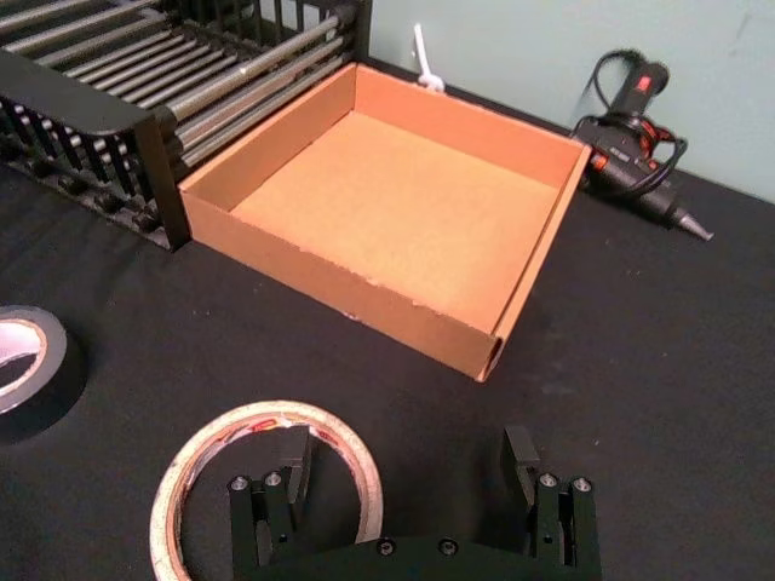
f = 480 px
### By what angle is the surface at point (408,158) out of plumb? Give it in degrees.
90 degrees

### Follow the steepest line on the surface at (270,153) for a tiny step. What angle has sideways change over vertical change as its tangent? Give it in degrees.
0 degrees

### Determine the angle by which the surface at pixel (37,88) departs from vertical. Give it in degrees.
88 degrees

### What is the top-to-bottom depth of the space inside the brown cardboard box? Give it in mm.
38 mm

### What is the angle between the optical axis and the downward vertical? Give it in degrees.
41 degrees

